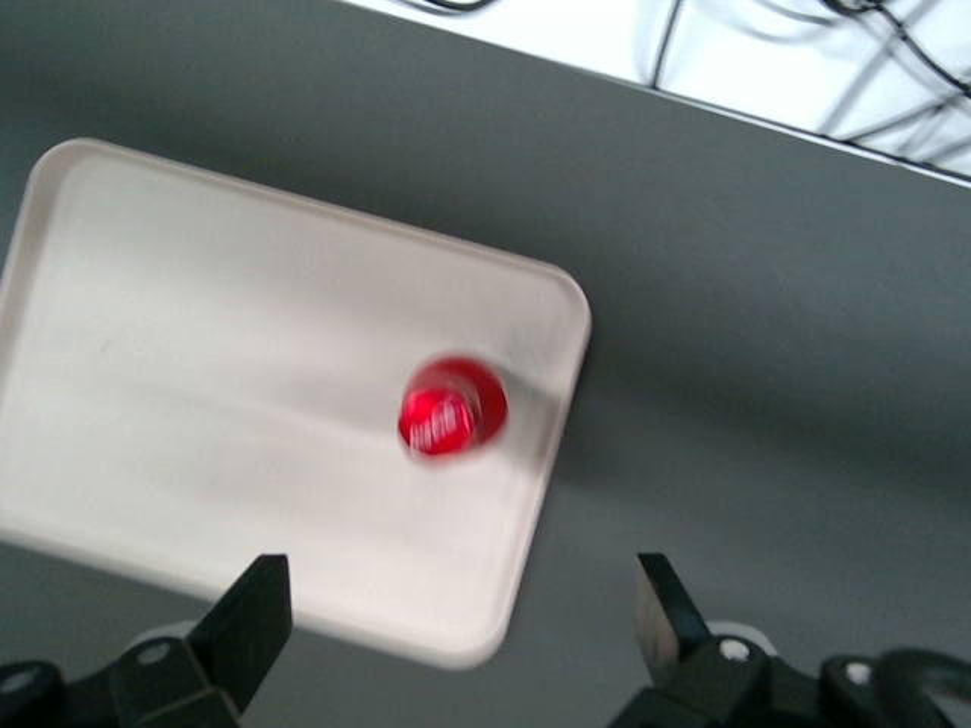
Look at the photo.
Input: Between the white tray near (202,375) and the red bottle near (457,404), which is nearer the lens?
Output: The red bottle
